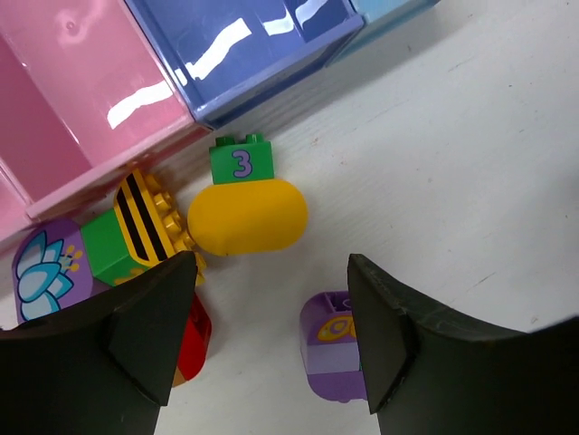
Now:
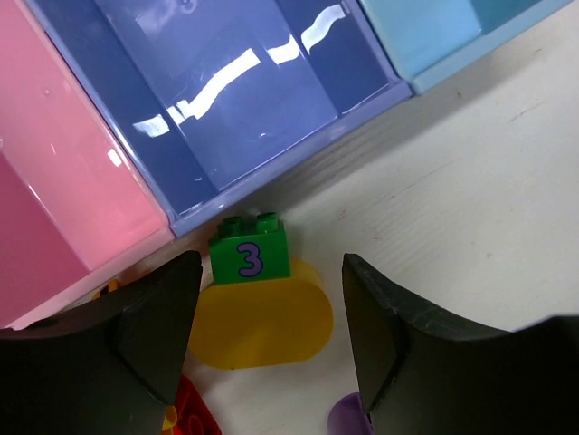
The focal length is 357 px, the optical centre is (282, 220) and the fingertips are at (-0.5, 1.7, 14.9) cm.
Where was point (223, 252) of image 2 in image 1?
[221, 157]
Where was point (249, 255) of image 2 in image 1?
[242, 160]
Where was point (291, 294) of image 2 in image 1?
[274, 192]
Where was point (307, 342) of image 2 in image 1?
[286, 232]
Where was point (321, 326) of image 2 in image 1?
[297, 219]
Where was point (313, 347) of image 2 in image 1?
[291, 237]
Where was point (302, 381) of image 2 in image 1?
[280, 269]
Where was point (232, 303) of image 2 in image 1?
[227, 199]
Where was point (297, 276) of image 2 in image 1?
[279, 178]
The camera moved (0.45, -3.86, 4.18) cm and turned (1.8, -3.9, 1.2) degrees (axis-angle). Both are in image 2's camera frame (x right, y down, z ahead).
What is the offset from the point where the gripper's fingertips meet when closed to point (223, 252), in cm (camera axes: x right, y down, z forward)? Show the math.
Match in image 1: (221, 157)
Lens distortion: small
Corrected for the turn = (221, 157) rotated by (-1.8, 3.9, -1.2) degrees = (245, 170)
Parallax in y = 170 − 252 = -82 px
Pixels from centre = 170 − 220 = -50 px
Depth = (focal length × move down − pixels from centre × move ahead) / parallax = (357 × (-3.86) − (-50) × 4.18) / (-82) = (-1378.02 − (-209)) / (-82) = -1169.02 / (-82) = 14.3 cm
Right of the camera = (x − centre x) × depth / focal length = (223 − 282) × 14.3 / 357 = -2.4 cm
Down from the camera = (y − centre y) × depth / focal length = (252 − 220) × 14.3 / 357 = 1.3 cm
From the fingertips = (right, down, depth) − fingertips = (-2.4, 1.3, 14.3) − (-0.5, 1.7, 14.9) = (-1.9, -0.4, -0.6) cm
Would closing now pinch that exact spot? yes
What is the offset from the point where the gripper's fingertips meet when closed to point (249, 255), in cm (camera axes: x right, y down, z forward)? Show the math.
Match in image 1: (242, 160)
Lens distortion: small
Corrected for the turn = (242, 160) rotated by (-1.8, 3.9, -1.2) degrees = (265, 172)
Parallax in y = 172 − 255 = -83 px
Pixels from centre = 172 − 220 = -48 px
Depth = (focal length × move down − pixels from centre × move ahead) / parallax = (357 × (-3.86) − (-48) × 4.18) / (-83) = (-1378.02 − (-200.64)) / (-83) = -1177.38 / (-83) = 14.2 cm
Right of the camera = (x − centre x) × depth / focal length = (249 − 282) × 14.2 / 357 = -1.3 cm
Down from the camera = (y − centre y) × depth / focal length = (255 − 220) × 14.2 / 357 = 1.4 cm
From the fingertips = (right, down, depth) − fingertips = (-1.3, 1.4, 14.2) − (-0.5, 1.7, 14.9) = (-0.8, -0.3, -0.7) cm
Would closing now pinch that exact spot? yes
